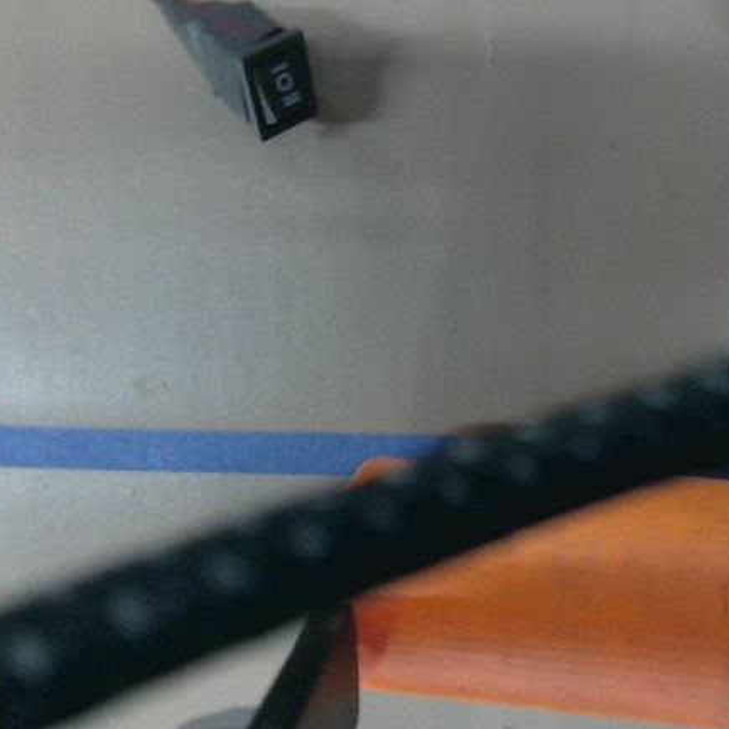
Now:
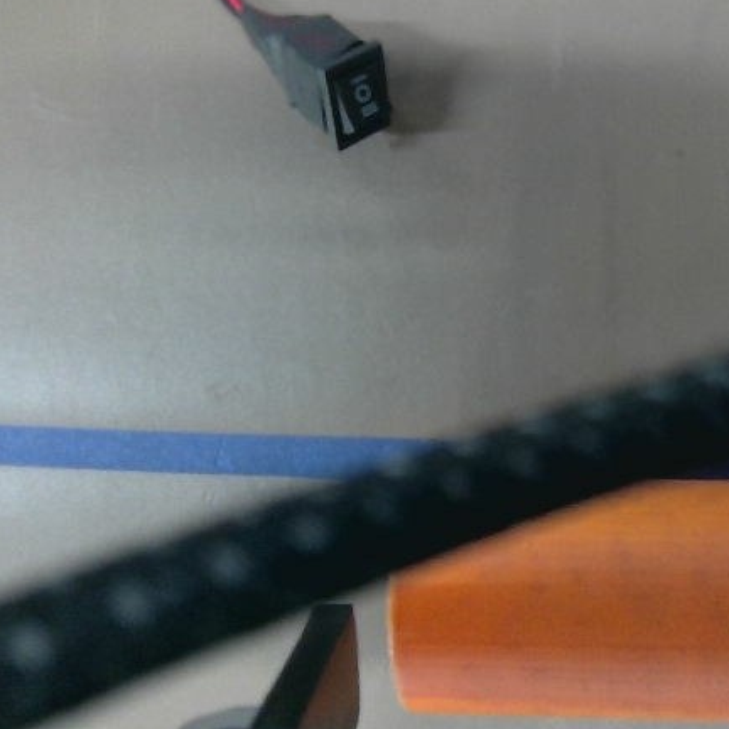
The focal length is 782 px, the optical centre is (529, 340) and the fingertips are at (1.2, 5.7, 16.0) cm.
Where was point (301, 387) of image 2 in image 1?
[230, 382]
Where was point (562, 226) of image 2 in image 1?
[494, 218]
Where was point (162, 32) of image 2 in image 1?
[79, 19]
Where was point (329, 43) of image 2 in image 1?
[248, 30]
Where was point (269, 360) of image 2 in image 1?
[197, 354]
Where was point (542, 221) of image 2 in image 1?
[474, 213]
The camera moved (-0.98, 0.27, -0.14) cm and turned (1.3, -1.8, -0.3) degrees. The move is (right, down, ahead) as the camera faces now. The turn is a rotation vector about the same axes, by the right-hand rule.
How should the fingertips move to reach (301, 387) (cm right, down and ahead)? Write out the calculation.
In image 1: (230, 382)
Lens distortion: small
With the camera's turn undone = (230, 382) rotated by (-1.3, 1.8, 0.3) degrees = (257, 398)
Shift in x = 257 - 301 = -44 px
Pixels from centre = 257 - 529 = -272 px
Depth = (focal length * move right - pixels from centre * move ahead) / shift = (782 * (-0.98) - (-272) * (-0.14)) / (-44) = (-766.36 - 38.08) / (-44) = -804.44 / (-44) = 18.3 cm
Right of the camera = (x - centre x) * depth / focal length = (301 - 529) * 18.3 / 782 = -5.3 cm
Down from the camera = (y - centre y) * depth / focal length = (387 - 340) * 18.3 / 782 = 1.1 cm
From the fingertips = (right, down, depth) - fingertips = (-5.3, 1.1, 18.3) - (1.2, 5.7, 16.0) = (-6.5, -4.6, 2.3) cm
If I closed now, would that point be between the fingertips? no
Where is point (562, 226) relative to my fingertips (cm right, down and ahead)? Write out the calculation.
In image 1: (494, 218)
Lens distortion: small
With the camera's turn undone = (494, 218) rotated by (-1.3, 1.8, 0.3) degrees = (519, 236)
Shift in x = 519 - 562 = -43 px
Pixels from centre = 519 - 529 = -10 px
Depth = (focal length * move right - pixels from centre * move ahead) / shift = (782 * (-0.98) - (-10) * (-0.14)) / (-43) = (-766.36 - 1.4) / (-43) = -767.76 / (-43) = 17.9 cm
Right of the camera = (x - centre x) * depth / focal length = (562 - 529) * 17.9 / 782 = 0.8 cm
Down from the camera = (y - centre y) * depth / focal length = (226 - 340) * 17.9 / 782 = -2.6 cm
From the fingertips = (right, down, depth) - fingertips = (0.8, -2.6, 17.9) - (1.2, 5.7, 16.0) = (-0.4, -8.3, 1.9) cm
If I closed now, would that point be between the fingertips? no
